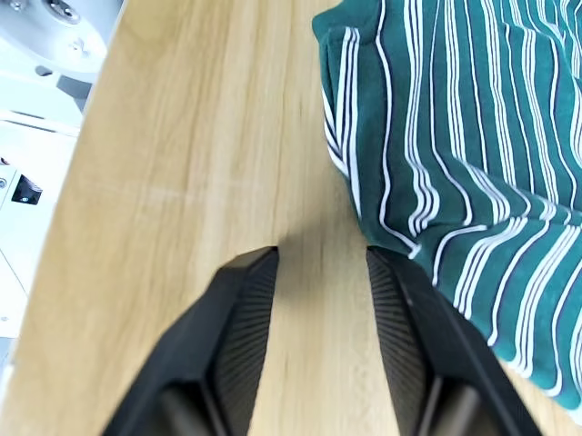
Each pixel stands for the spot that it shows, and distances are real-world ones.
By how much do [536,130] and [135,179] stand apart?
21.2 cm

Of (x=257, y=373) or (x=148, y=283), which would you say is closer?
(x=257, y=373)

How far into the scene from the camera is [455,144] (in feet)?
0.463

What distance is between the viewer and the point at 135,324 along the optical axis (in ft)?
0.327

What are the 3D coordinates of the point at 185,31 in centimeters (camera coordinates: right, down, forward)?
(-5.1, -9.5, 12.9)

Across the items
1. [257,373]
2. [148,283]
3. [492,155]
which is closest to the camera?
[257,373]

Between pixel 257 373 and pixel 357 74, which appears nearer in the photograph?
pixel 257 373

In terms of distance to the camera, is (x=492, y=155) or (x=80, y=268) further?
(x=492, y=155)

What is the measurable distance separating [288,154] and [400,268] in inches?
2.99

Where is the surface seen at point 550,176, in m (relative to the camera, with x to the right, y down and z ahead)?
(0.141, -0.031, 0.151)

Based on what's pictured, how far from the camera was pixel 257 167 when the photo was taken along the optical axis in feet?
0.403

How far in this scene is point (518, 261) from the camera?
0.406ft

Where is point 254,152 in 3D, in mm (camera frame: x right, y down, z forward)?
(-18, -36, 124)

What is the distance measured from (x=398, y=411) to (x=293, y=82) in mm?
139

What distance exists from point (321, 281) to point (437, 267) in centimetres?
5.0

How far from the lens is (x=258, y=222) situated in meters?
0.118

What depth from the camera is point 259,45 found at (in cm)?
13.6

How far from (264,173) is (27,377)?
110mm

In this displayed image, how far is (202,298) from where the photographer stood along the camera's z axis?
6.6 cm

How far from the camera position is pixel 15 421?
3.36 inches

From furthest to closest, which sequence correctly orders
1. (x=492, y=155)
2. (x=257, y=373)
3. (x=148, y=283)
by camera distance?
(x=492, y=155)
(x=148, y=283)
(x=257, y=373)

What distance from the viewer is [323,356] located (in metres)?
0.112

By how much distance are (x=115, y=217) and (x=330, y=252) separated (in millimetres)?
86
